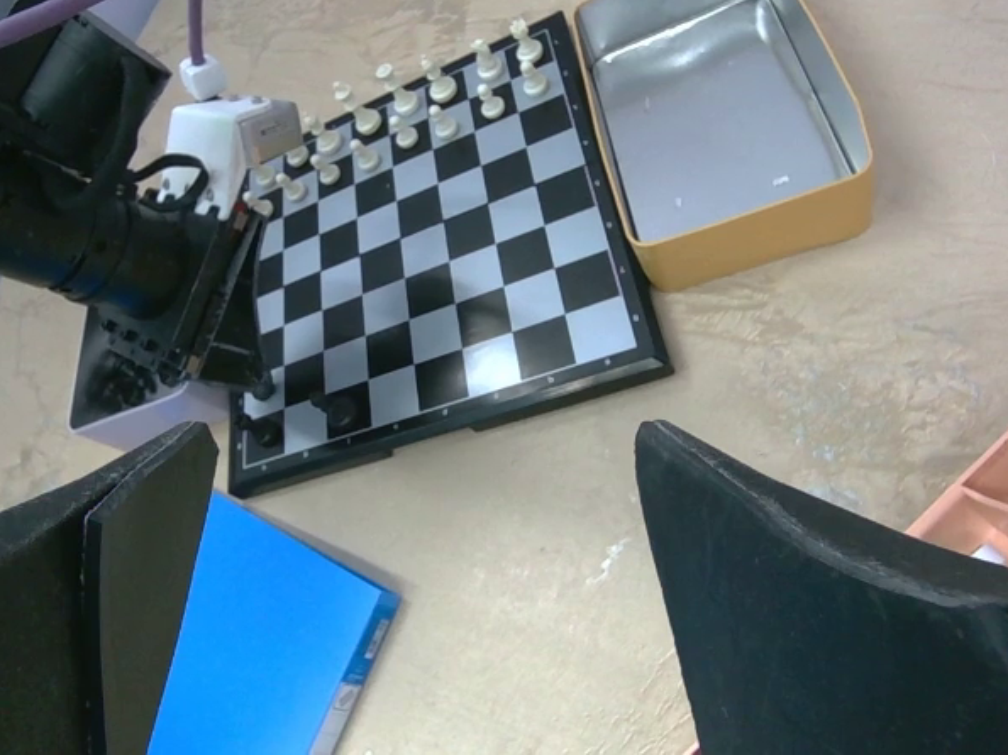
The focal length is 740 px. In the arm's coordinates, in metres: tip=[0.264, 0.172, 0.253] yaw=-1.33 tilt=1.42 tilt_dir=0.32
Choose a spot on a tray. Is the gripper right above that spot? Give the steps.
Tray: at (732, 137)
Spot straight below the gripper: (671, 619)
Offset right in the image ≈ 0.078 m
Offset up in the image ≈ 0.256 m
Image right, in the arm's axes = (cos(yaw), sin(yaw)) = (cos(-1.33), sin(-1.33)) = (0.238, -0.971)
Image up, in the arm's axes = (-sin(yaw), cos(yaw)) = (0.971, 0.238)
Move = offset right × image right + offset up × image up = 0.078 × (0.238, -0.971) + 0.256 × (0.971, 0.238) = (0.267, -0.015) m
New position = tip + move = (0.264, 0.172) + (0.267, -0.015) = (0.531, 0.157) m
Distance to move = √(0.267² + (-0.015)²) = 0.267 m
Lined up (within 0.02 m)? 0.267 ≥ 0.02, so no
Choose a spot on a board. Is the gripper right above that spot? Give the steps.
Board: at (454, 305)
Spot straight below the gripper: (671, 619)
Offset right in the image ≈ -0.093 m
Offset up in the image ≈ 0.186 m
Image right, in the arm's axes = (cos(yaw), sin(yaw)) = (cos(-1.33), sin(-1.33)) = (0.238, -0.971)
Image up, in the arm's axes = (-sin(yaw), cos(yaw)) = (0.971, 0.238)
Move = offset right × image right + offset up × image up = -0.093 × (0.238, -0.971) + 0.186 × (0.971, 0.238) = (0.158, 0.135) m
New position = tip + move = (0.264, 0.172) + (0.158, 0.135) = (0.422, 0.307) m
Distance to move = √(0.158² + 0.135²) = 0.208 m
Lined up (within 0.02 m)? 0.208 ≥ 0.02, so no
